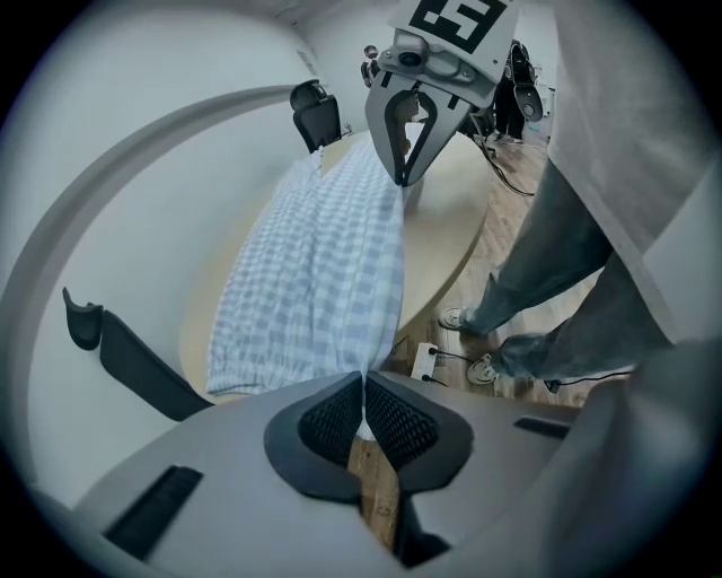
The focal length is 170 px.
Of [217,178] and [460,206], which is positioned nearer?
[460,206]

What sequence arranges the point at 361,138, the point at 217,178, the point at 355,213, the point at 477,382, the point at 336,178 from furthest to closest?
the point at 217,178 → the point at 477,382 → the point at 361,138 → the point at 336,178 → the point at 355,213

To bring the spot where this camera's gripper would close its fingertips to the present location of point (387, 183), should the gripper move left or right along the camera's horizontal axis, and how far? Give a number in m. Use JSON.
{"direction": "right", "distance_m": 0.032}

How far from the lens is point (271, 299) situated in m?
0.194

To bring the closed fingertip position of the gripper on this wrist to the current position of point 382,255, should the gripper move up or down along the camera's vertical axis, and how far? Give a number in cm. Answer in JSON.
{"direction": "up", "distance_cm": 8.6}

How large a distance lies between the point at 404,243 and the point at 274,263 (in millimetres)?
185

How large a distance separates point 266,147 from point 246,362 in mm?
1849

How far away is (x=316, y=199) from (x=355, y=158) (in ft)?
0.601

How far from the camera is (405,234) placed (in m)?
0.176

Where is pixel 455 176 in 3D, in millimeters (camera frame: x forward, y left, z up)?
(197, -129, 155)

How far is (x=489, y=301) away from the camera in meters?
0.537

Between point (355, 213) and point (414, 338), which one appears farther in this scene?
point (414, 338)

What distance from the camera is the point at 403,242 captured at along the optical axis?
171mm

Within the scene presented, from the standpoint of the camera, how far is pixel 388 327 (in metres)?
0.139

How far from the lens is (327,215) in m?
0.253

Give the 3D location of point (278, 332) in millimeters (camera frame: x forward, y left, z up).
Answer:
(162, 87, -46)

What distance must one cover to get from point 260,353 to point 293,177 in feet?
1.922

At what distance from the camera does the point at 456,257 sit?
0.454ft

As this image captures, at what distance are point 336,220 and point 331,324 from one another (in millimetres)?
156

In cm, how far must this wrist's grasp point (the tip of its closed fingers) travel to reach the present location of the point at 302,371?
6.6

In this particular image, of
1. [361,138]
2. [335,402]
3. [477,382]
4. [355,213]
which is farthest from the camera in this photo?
[477,382]

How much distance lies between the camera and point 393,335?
0.137 metres

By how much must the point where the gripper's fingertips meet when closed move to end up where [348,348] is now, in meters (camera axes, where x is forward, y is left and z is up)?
(0.028, 0.020, 0.003)

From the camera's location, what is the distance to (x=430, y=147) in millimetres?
126

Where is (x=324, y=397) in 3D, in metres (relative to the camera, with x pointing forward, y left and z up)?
(0.067, 0.017, -0.049)

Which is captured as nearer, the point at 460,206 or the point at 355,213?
the point at 460,206

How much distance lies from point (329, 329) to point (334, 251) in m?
0.097
